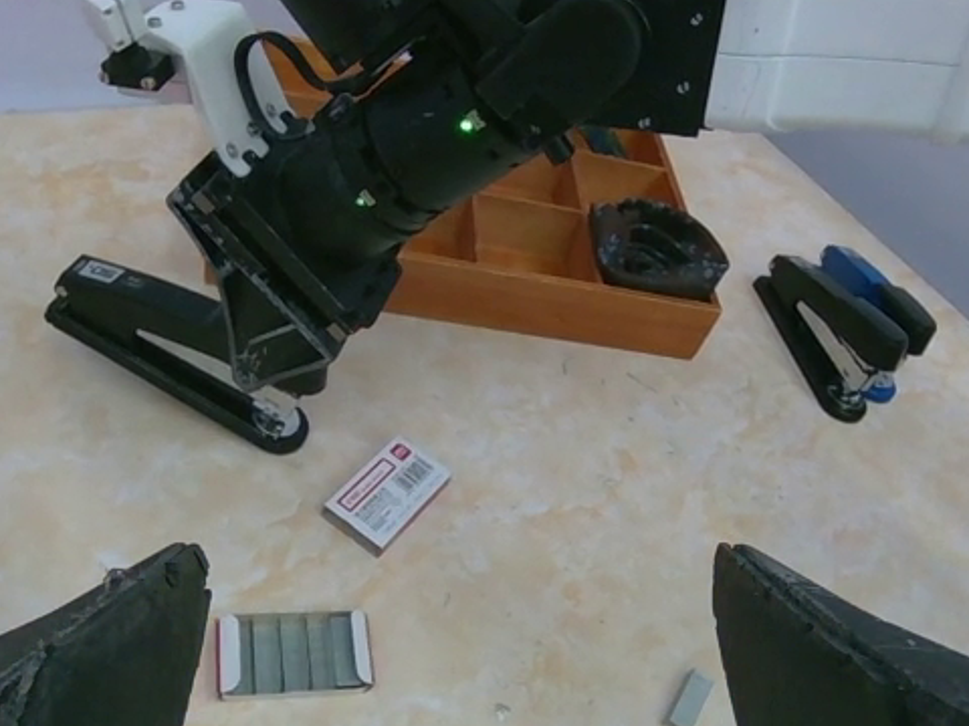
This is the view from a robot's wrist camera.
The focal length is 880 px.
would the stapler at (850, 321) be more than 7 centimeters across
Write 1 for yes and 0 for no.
1

